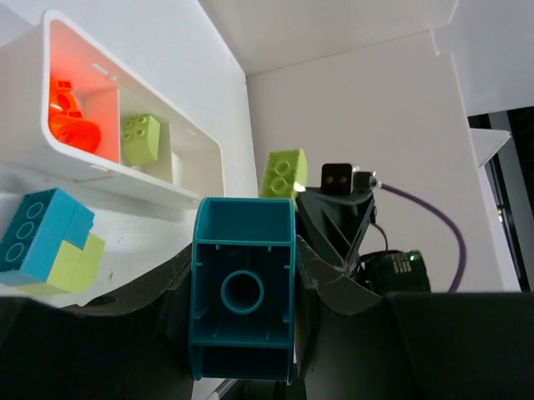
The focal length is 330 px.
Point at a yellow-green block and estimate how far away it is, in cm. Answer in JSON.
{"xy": [86, 272], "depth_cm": 24.2}
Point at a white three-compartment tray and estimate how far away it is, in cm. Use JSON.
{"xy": [112, 95], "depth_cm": 29.0}
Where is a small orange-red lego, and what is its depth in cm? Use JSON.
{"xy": [75, 131], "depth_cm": 26.0}
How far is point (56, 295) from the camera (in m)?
0.249
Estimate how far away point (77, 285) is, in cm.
23.2
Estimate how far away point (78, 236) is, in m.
0.240
